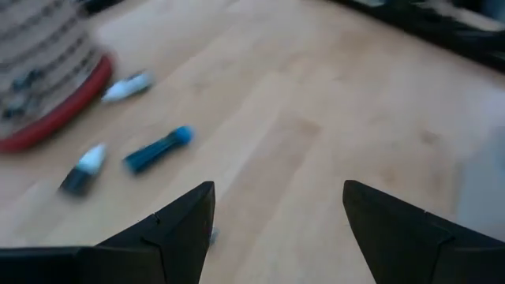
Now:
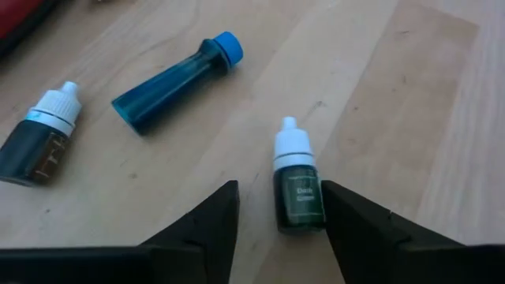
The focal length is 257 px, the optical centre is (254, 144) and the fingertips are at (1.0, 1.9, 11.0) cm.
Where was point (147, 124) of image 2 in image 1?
[140, 168]
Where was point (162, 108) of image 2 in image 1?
[149, 162]
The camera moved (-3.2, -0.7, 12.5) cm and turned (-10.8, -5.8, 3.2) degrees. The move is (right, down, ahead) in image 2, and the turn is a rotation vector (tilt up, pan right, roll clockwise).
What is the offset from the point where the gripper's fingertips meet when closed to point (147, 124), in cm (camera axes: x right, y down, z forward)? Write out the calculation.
In image 1: (140, 168)
Lens distortion: small, but the shift is too small to rely on once the turn is undone
Depth ≈ 11.1 cm
Right of the camera = (x - centre x) · depth / focal length = (147 - 254) · 11.1 / 257 = -4.6 cm
Down from the camera = (y - centre y) · depth / focal length = (124 - 144) · 11.1 / 257 = -0.9 cm
Offset = (right, down, depth) - fingertips = (-4.6, -0.9, 11.1) - (1.0, 1.9, 11.0) = (-5.6, -2.8, 0.1) cm
Would closing now pinch that exact spot? no
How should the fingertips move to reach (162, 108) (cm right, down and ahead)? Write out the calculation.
In image 1: (149, 162)
Lens distortion: small, but the shift is too small to rely on once the turn is undone
Depth ≈ 11.3 cm
Right of the camera = (x - centre x) · depth / focal length = (162 - 254) · 11.3 / 257 = -4.0 cm
Down from the camera = (y - centre y) · depth / focal length = (108 - 144) · 11.3 / 257 = -1.6 cm
Offset = (right, down, depth) - fingertips = (-4.0, -1.6, 11.3) - (1.0, 1.9, 11.0) = (-5.0, -3.5, 0.3) cm
Would closing now pinch that exact spot? no
